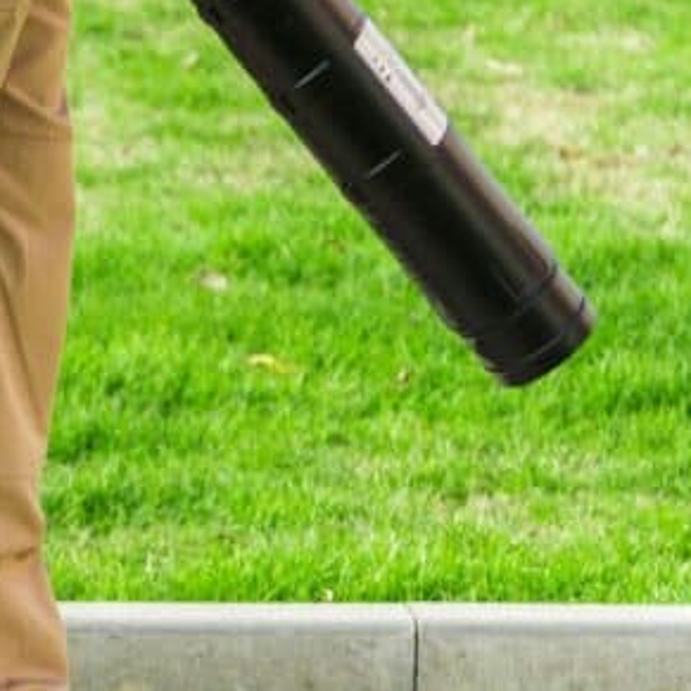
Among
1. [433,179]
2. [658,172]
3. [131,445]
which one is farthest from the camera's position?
[658,172]

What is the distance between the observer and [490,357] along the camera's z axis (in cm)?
761

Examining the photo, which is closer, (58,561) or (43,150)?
(43,150)

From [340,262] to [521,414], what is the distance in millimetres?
1575

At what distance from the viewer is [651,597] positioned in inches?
375

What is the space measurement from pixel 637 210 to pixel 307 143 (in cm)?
574

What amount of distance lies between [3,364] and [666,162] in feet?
20.6

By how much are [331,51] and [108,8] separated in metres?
9.36

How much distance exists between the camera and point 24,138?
7576 millimetres

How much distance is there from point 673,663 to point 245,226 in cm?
386

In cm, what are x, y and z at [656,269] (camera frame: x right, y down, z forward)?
(57, -14, 1240)

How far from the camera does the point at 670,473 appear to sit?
1053cm

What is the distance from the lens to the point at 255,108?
1482 cm

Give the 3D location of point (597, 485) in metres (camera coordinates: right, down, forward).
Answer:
(0.39, 0.21, 10.44)

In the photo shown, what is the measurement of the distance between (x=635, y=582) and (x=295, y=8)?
2.59m

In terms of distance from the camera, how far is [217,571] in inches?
377

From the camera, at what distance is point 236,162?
1397 cm

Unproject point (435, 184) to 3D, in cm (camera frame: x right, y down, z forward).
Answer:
(10, -18, 740)

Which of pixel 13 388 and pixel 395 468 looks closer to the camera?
pixel 13 388

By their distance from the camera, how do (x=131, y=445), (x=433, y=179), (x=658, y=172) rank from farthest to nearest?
(x=658, y=172)
(x=131, y=445)
(x=433, y=179)

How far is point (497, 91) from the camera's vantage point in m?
14.9

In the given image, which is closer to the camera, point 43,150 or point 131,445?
point 43,150

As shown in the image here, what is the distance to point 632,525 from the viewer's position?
10.1 metres
